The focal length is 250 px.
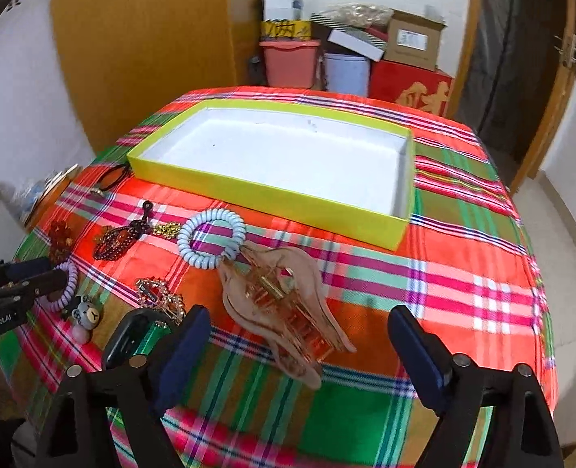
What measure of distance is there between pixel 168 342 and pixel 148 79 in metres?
0.92

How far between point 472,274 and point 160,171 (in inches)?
11.36

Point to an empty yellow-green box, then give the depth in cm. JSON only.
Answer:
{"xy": [258, 195], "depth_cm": 18.9}

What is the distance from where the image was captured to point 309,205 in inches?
6.93

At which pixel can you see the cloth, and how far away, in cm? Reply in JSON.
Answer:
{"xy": [441, 294], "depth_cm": 14.8}

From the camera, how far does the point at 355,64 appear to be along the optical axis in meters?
0.79

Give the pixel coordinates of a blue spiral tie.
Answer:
(212, 234)

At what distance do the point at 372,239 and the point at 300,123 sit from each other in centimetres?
18.6

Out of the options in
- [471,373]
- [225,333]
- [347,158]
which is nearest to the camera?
[471,373]

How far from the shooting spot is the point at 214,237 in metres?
0.19

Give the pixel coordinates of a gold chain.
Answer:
(164, 229)

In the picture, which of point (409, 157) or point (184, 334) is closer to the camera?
point (184, 334)

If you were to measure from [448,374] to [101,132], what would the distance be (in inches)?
50.23

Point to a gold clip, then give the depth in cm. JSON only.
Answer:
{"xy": [156, 294], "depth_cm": 15.4}

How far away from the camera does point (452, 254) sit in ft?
0.55

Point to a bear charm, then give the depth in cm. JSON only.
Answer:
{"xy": [87, 315], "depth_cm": 13.0}

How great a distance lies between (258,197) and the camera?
0.19 meters

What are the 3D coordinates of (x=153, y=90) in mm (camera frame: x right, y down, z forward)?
(-472, -505, 679)

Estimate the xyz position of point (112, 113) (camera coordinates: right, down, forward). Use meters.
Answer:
(-0.716, -0.493, 0.745)

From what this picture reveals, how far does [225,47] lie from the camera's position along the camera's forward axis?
57.8 centimetres

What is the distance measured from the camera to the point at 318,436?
9.9cm

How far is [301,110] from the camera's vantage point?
0.28 meters
